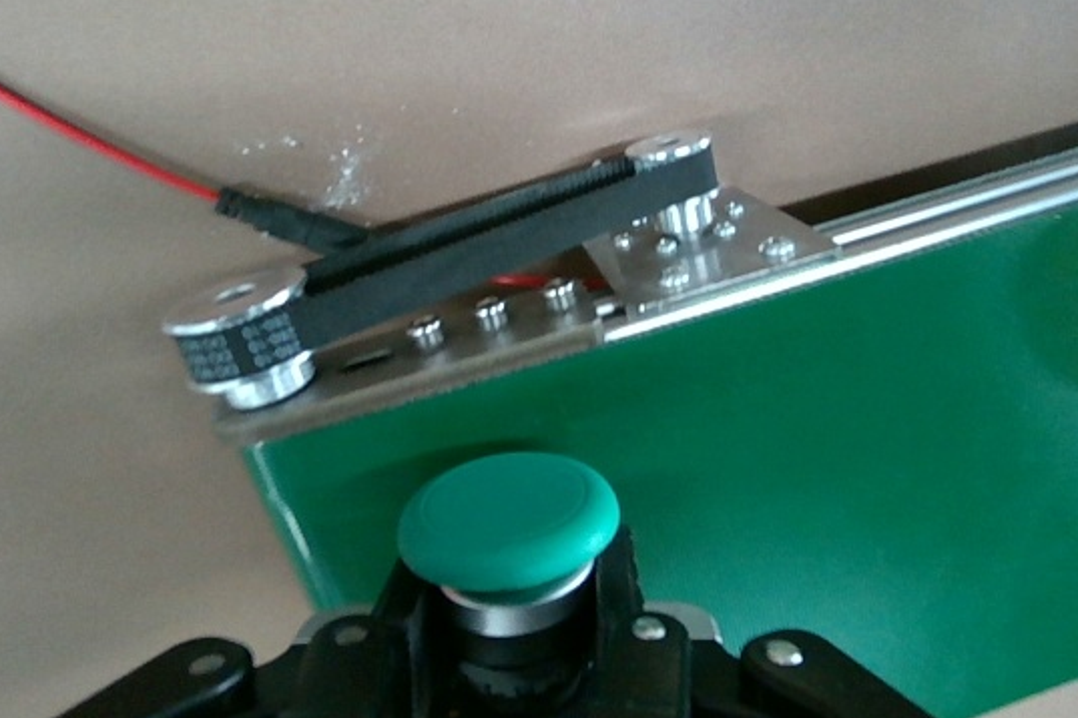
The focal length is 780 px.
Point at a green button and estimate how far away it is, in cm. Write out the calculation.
Position in the image: (512, 520)
Opposite edges: (398, 540), (618, 504)
Size in pixels = sqrt((618 - 398)**2 + (540 - 504)**2) = 223 px
Physical size ~ 3.8 cm
Depth = focal length * physical size / size in pixels = 780 * 3.8 / 223 = 13.3 cm
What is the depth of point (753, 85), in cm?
22.0
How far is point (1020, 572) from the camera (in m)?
0.205
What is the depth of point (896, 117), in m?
0.232
